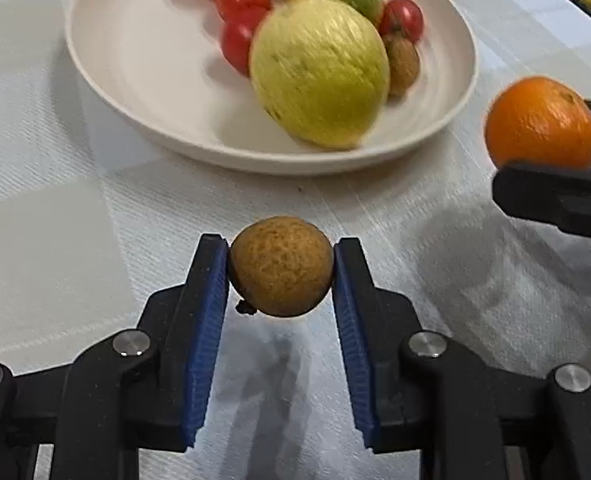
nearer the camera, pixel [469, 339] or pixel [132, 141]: Pixel [469, 339].
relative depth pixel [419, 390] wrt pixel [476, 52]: -16.6 cm.
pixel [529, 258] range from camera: 20.5 cm.
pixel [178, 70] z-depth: 24.6 cm.
